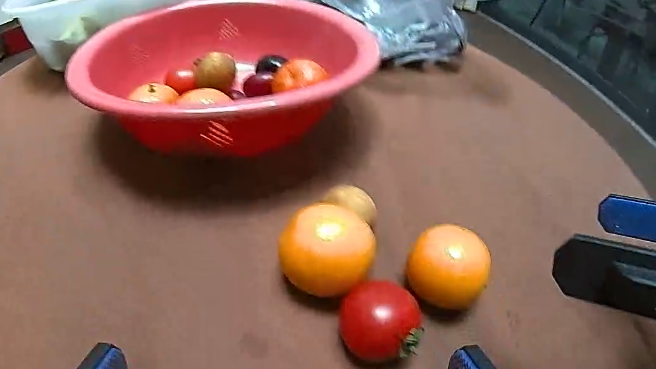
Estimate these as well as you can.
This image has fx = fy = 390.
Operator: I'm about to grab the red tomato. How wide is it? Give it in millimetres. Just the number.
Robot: 31
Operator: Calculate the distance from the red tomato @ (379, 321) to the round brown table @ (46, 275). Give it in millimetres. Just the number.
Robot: 157
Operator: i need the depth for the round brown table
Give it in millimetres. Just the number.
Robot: 169
